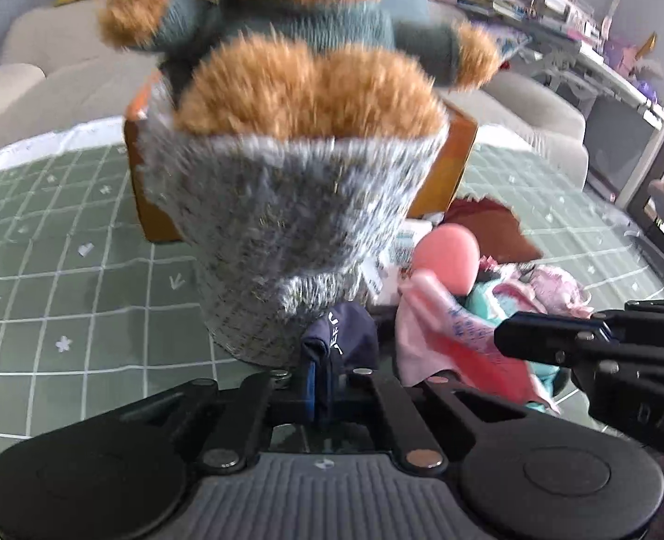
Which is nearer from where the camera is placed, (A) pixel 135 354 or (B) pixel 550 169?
(A) pixel 135 354

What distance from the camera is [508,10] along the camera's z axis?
3.329 feet

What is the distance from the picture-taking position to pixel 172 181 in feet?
0.342

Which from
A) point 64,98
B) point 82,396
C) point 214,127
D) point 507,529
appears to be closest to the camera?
point 507,529

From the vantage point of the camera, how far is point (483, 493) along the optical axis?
0.147 feet

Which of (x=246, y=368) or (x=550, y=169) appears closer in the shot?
(x=246, y=368)

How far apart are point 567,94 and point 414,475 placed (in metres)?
2.290

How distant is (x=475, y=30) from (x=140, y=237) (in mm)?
300

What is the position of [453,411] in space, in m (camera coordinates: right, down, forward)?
(0.029, 0.033, 0.073)

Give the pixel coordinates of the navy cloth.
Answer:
(345, 336)

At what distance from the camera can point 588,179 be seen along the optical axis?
1703mm

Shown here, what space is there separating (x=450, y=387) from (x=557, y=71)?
1.551 metres

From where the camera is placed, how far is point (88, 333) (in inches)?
7.94

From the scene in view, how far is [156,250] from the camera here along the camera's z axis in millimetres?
266

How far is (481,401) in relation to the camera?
80mm

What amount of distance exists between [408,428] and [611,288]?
1.451 feet

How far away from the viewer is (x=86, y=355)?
191 mm

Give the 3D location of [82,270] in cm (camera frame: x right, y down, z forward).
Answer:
(-21.1, -0.1, 23.7)
